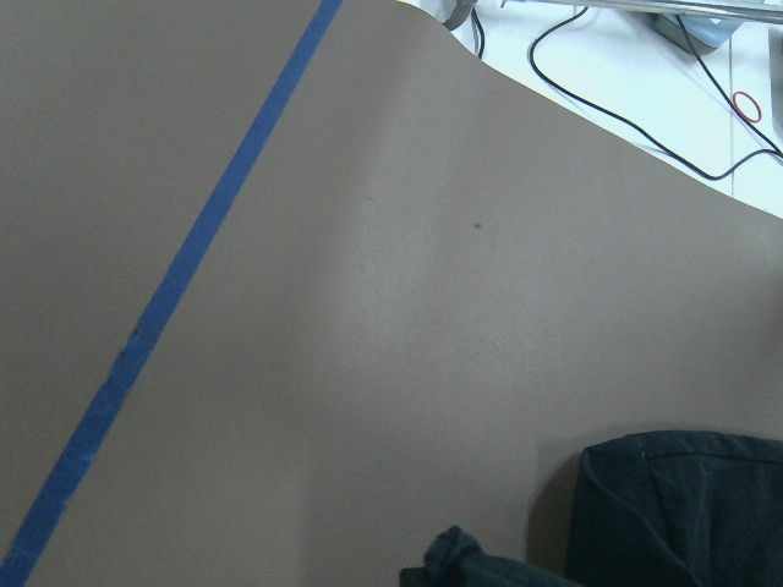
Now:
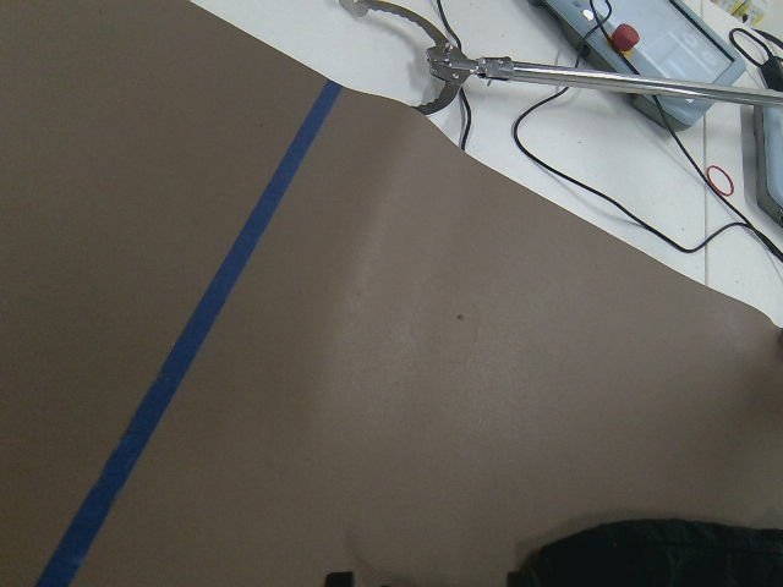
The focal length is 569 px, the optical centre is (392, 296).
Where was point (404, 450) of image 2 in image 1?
[422, 356]
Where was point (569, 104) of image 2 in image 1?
[588, 27]
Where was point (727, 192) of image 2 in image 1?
[754, 118]
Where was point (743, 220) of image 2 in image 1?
[771, 147]
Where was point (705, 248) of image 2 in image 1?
[731, 176]
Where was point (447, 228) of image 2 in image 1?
[462, 135]
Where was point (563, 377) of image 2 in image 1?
[586, 287]
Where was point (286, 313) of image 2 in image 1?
[296, 218]
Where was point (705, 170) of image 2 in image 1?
[731, 96]
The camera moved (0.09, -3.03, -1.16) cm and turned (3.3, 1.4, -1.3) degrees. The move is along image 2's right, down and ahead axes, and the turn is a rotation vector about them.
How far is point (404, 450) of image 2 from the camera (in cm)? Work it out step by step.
In image 1: (422, 356)
Lens distortion: small
Without the rotation = (422, 356) rotated by (-3.3, -1.4, 1.3) degrees = (406, 390)
Parallax in y = 390 - 450 = -60 px
Pixels from centre = 390 - 296 = 94 px
Depth = (focal length * move down - pixels from centre * move ahead) / parallax = (569 * (-3.03) - 94 * (-1.16)) / (-60) = (-1724.07 - (-109.04)) / (-60) = -1615.03 / (-60) = 26.9 cm
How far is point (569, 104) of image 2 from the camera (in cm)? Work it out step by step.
In image 1: (588, 27)
Lens distortion: small
Without the rotation = (588, 27) rotated by (-3.3, -1.4, 1.3) degrees = (573, 72)
Parallax in y = 72 - 104 = -32 px
Pixels from centre = 72 - 296 = -224 px
Depth = (focal length * move down - pixels from centre * move ahead) / parallax = (569 * (-3.03) - (-224) * (-1.16)) / (-32) = (-1724.07 - 259.84) / (-32) = -1983.91 / (-32) = 62.0 cm
